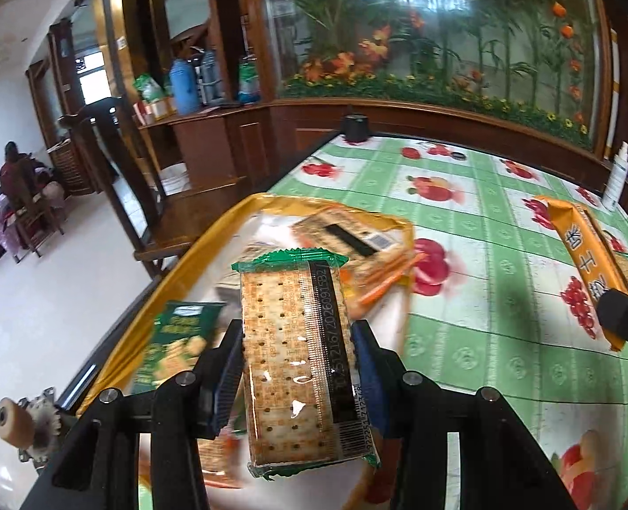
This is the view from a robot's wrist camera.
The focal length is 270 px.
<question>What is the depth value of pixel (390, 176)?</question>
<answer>Around 16.6 in</answer>
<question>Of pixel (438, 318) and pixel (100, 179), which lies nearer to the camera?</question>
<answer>Pixel (438, 318)</answer>
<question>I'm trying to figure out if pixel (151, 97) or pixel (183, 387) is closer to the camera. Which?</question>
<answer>Pixel (183, 387)</answer>
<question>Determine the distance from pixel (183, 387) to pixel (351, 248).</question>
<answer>Around 6.6 in</answer>
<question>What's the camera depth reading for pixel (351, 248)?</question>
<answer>Around 8.5 in</answer>
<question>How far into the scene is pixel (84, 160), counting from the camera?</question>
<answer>Around 93.4 in</answer>
